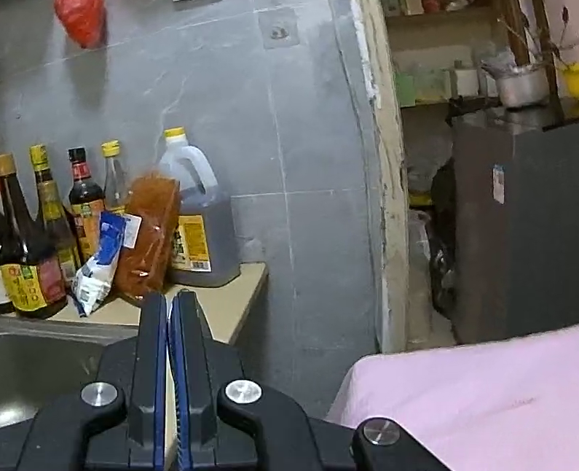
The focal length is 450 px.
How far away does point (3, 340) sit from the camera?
0.591 m

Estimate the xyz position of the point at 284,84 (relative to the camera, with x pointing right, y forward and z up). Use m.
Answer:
(-0.002, 0.692, 0.239)

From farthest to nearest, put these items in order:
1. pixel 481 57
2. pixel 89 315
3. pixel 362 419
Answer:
1. pixel 481 57
2. pixel 89 315
3. pixel 362 419

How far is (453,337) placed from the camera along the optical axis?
1.744 meters

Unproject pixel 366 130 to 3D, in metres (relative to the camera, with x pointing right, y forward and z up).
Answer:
(0.130, 0.707, 0.164)

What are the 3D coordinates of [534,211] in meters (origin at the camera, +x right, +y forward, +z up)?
(0.664, 1.069, 0.043)

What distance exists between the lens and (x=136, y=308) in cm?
66.1

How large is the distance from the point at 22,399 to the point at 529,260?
1.223m

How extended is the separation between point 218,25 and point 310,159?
0.872ft

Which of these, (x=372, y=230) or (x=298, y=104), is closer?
(x=298, y=104)

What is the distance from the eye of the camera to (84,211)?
731 mm

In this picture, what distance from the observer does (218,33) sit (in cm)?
67.2

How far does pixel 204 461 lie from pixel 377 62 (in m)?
0.702

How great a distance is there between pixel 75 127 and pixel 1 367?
0.461m

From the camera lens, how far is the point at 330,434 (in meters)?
0.078

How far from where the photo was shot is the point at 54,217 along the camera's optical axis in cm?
70.0

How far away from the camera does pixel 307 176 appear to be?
73.8cm

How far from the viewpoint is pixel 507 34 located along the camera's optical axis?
5.579 ft

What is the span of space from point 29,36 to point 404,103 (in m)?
1.482

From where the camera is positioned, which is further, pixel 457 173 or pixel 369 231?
pixel 457 173

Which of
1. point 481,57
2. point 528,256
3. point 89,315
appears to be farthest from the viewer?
point 481,57

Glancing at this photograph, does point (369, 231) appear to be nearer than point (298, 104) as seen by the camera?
No

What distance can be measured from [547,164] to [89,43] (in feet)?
3.596
